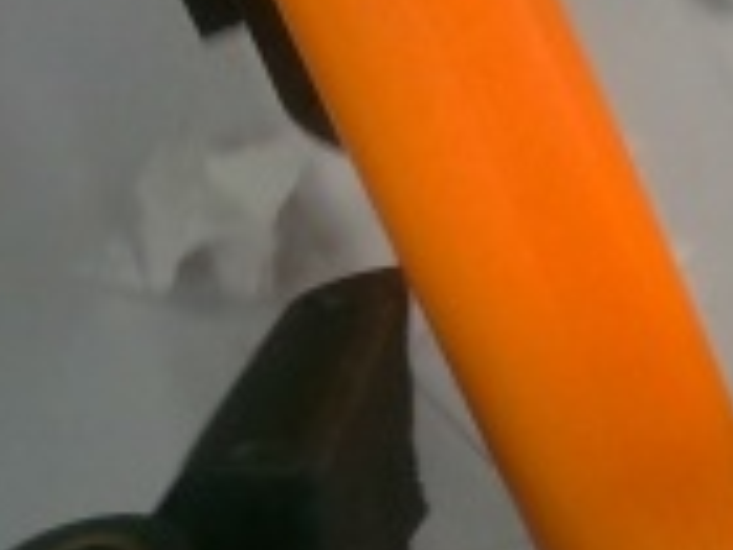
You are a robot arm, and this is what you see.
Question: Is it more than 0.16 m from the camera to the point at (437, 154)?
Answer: no

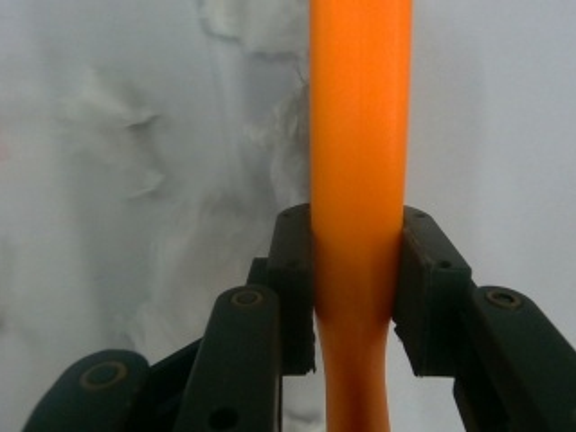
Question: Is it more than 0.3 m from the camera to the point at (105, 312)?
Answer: no

